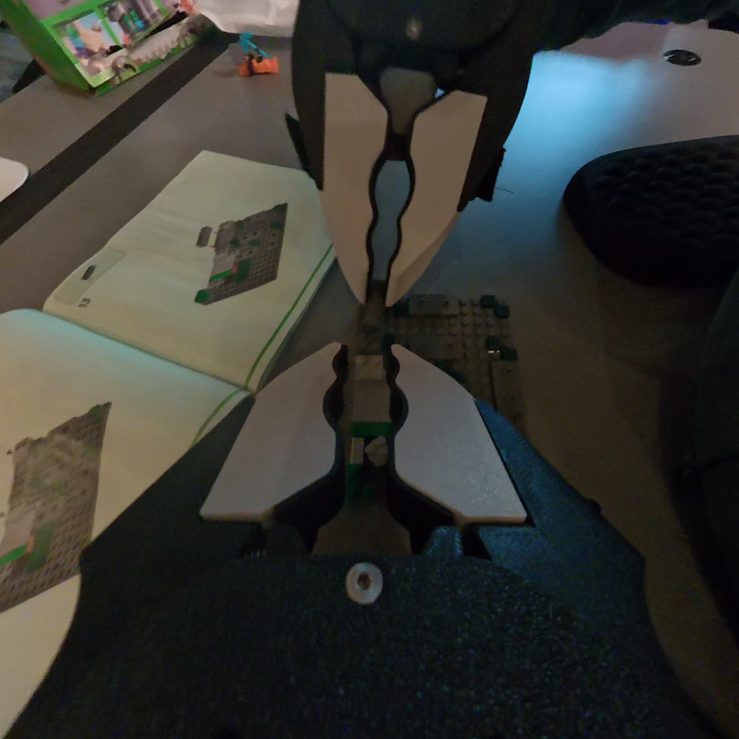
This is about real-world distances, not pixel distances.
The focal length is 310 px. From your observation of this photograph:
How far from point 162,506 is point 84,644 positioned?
0.072 ft

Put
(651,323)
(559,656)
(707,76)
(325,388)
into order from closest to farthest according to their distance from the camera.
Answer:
(559,656)
(325,388)
(651,323)
(707,76)

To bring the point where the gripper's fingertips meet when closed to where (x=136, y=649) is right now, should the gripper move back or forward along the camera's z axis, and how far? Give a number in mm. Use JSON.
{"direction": "back", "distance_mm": 102}

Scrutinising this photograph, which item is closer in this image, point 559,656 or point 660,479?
point 559,656

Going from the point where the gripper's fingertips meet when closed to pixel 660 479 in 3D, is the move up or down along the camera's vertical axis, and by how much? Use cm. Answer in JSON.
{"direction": "down", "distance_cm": 6.6}

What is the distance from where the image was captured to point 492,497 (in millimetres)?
67

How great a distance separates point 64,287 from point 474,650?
0.314 m

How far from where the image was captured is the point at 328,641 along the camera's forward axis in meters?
0.043

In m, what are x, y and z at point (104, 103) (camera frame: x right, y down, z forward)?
(-0.293, -0.294, 0.343)

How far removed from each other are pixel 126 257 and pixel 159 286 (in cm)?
4.6

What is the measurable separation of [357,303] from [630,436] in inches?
7.00

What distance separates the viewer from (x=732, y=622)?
13.4cm

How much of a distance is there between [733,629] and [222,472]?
8.62 inches

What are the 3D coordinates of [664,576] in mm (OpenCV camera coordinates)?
(135, 95, 142)

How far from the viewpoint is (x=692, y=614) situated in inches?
5.37

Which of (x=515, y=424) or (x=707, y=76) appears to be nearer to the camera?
(x=515, y=424)

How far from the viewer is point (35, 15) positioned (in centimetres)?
29.3

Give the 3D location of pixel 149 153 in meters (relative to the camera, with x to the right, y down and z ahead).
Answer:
(-0.212, -0.208, 0.299)

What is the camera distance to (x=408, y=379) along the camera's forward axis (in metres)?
0.103

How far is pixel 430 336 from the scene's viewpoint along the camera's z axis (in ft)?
0.645

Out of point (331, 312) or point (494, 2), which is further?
point (331, 312)

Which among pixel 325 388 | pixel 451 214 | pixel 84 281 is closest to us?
pixel 325 388

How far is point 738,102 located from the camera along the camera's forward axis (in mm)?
292

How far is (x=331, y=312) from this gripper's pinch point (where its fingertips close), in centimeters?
8.0

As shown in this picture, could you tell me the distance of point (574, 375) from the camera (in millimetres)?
186

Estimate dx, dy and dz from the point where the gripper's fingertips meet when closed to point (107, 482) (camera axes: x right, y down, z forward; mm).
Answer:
(-134, 68, 16)

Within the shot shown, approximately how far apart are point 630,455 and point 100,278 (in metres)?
0.362
